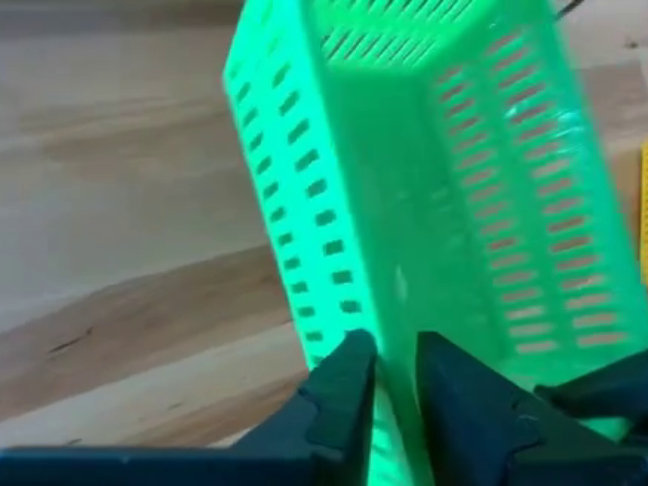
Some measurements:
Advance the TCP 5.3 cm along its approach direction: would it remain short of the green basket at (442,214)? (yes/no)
Yes.
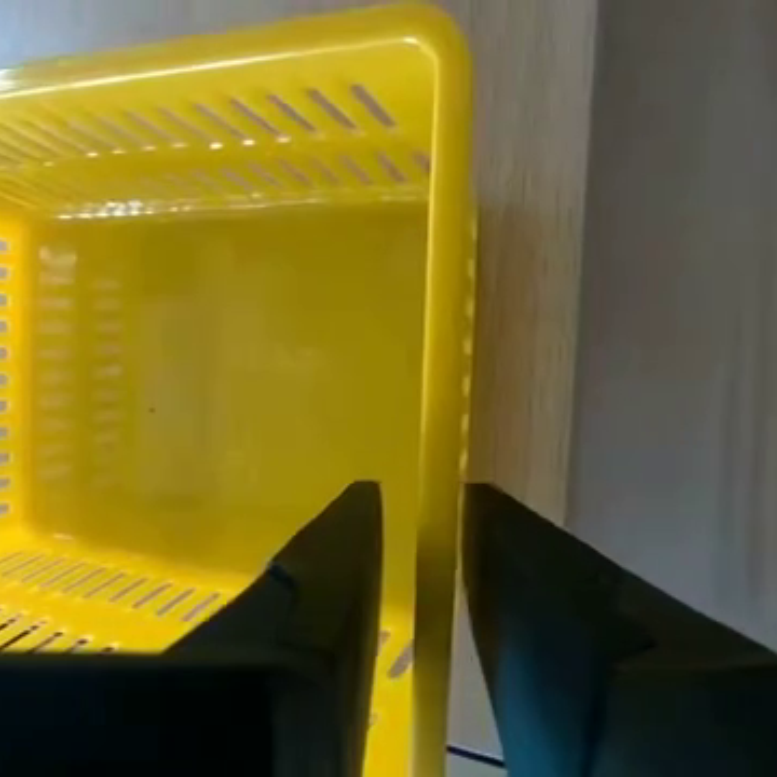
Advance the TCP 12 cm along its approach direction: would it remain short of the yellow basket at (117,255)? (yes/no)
No.
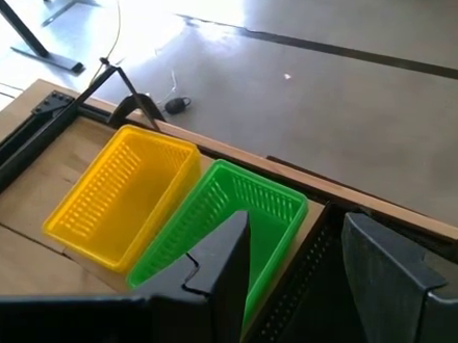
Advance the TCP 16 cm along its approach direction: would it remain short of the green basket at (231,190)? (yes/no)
Yes.
